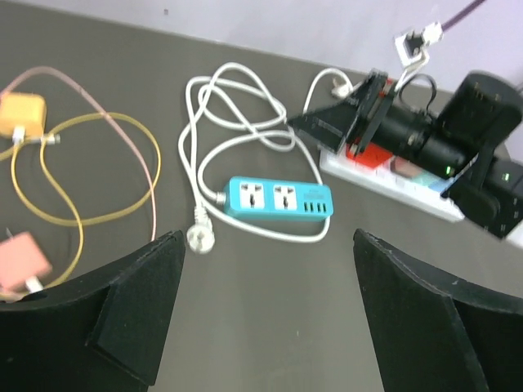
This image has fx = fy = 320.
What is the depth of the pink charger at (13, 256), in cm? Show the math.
Real span ~ 4.4 cm
Edges: (5, 241), (26, 279)
Span in pixels = sqrt((26 - 5)**2 + (279 - 241)**2) = 43 px
Depth = focal length * real span / span in pixels = 320 * 4.4 / 43 = 32.7 cm
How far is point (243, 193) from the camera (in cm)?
42.7
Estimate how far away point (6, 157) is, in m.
0.362
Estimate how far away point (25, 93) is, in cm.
39.6
